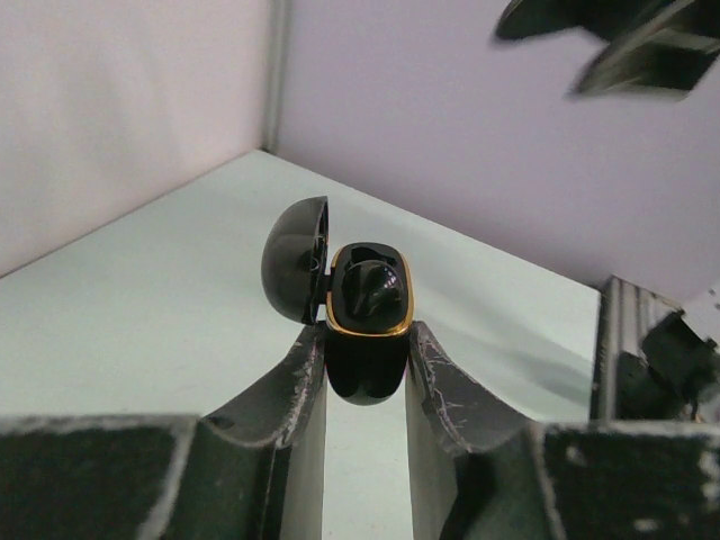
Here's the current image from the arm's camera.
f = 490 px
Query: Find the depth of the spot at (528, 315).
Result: Roughly 28.8 inches
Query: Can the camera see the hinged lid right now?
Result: Yes
